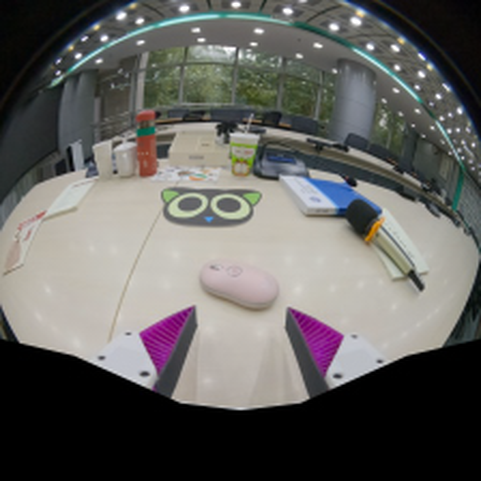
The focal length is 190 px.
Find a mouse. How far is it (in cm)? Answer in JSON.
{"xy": [248, 286], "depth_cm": 22.5}
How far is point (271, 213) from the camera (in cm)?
41.5
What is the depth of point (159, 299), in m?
0.223
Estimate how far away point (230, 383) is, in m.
0.153
